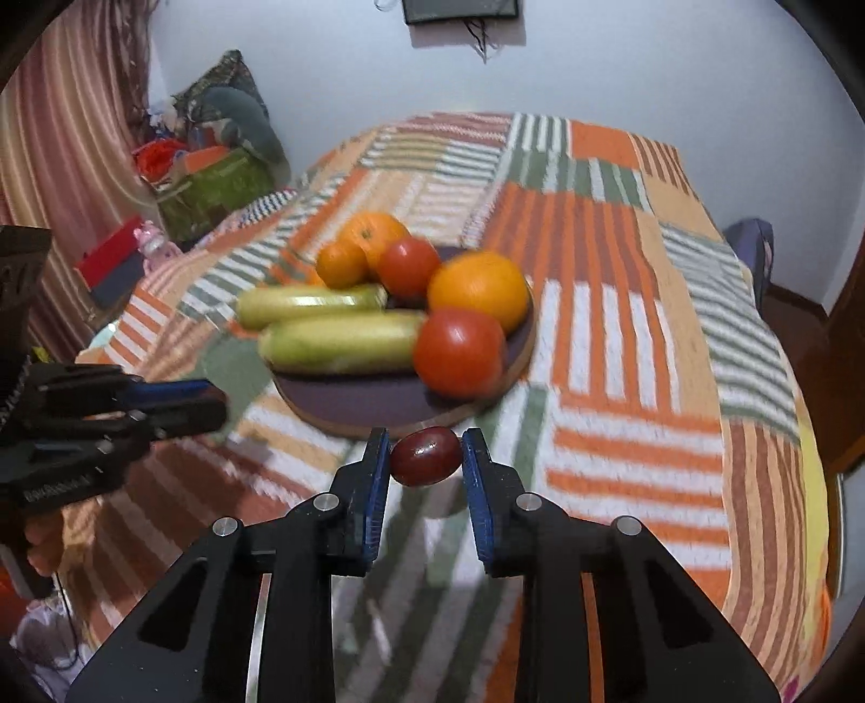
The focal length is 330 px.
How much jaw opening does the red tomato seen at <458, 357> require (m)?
The red tomato seen at <458, 357>: about 0.045 m.
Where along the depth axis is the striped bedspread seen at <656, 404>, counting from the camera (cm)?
It's about 16.5 cm away.
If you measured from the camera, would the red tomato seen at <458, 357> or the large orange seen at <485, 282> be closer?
Closer: the red tomato
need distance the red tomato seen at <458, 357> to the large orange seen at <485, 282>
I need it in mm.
About 62 mm.
